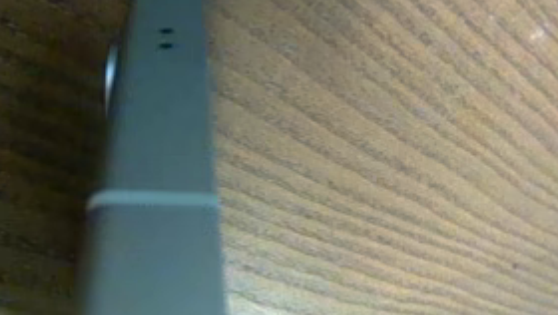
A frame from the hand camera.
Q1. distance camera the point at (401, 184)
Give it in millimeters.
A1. 135mm.

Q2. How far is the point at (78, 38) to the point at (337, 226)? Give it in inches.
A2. Straight line: 2.7in.

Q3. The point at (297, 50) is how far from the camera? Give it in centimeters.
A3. 9.8cm.

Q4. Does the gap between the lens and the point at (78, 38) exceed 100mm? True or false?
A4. False

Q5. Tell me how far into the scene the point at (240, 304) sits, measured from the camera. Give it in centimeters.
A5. Approximately 12.1cm.

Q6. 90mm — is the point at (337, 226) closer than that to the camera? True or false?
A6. False

